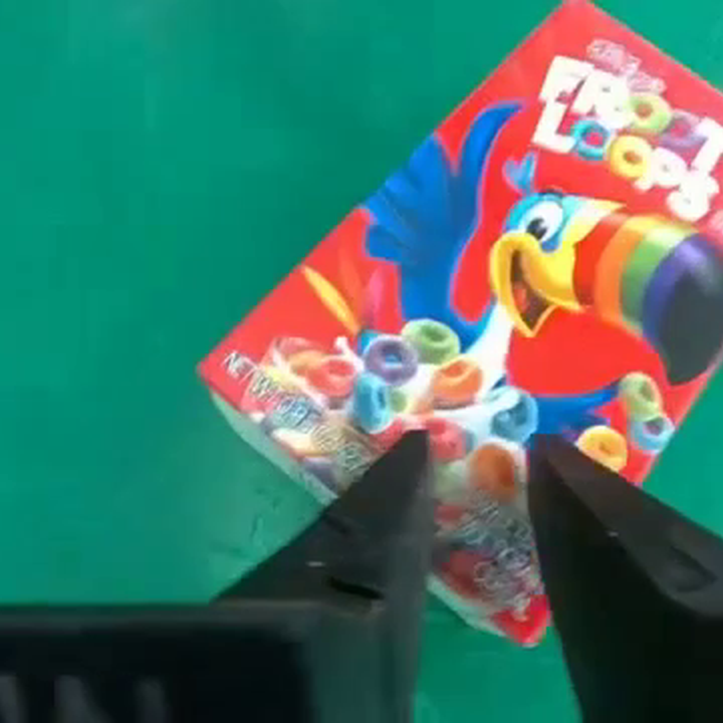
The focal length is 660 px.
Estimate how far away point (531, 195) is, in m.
0.126
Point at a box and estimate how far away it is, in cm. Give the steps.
Location: (517, 304)
Opposite edges: (366, 201), (681, 416)
Size in the image = sqrt((681 - 366)^2 + (416 - 201)^2) = 381 px
Physical size: about 6.9 cm
Depth = focal length * physical size / size in the image = 660 * 6.9 / 381 = 12.0 cm
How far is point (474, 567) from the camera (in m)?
0.105
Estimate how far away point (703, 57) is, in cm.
20.4
